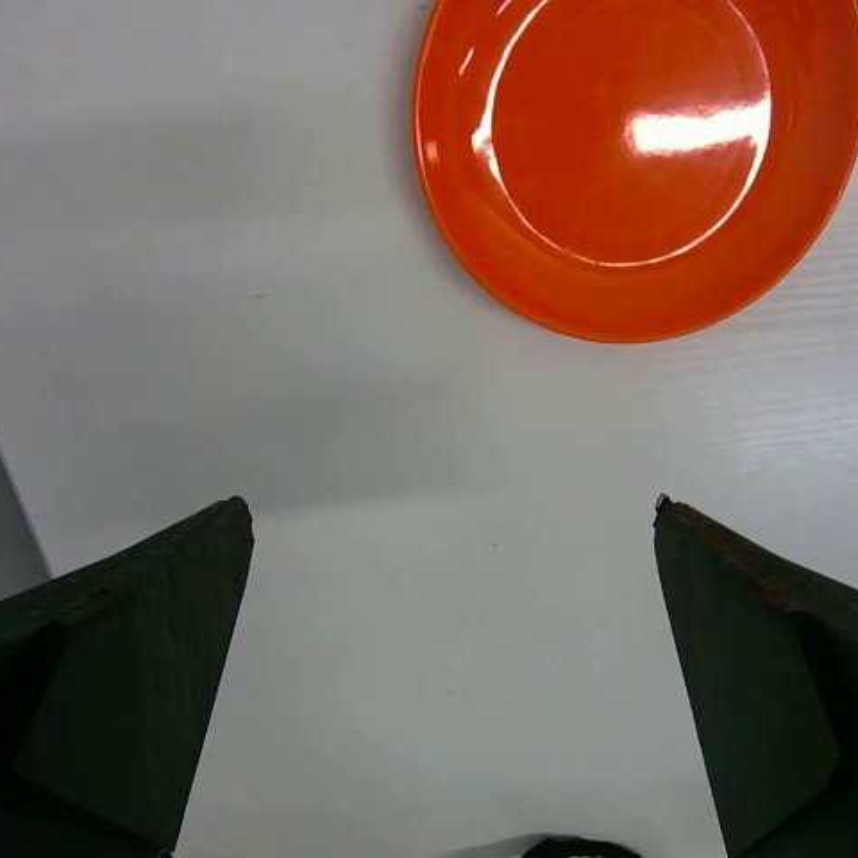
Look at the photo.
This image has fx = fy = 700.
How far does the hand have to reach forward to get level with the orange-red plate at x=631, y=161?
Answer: 151 millimetres.
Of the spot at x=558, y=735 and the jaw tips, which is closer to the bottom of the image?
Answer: The spot at x=558, y=735.
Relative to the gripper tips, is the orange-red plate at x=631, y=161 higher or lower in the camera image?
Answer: Higher.
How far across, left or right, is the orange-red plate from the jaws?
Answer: Right 61 millimetres.
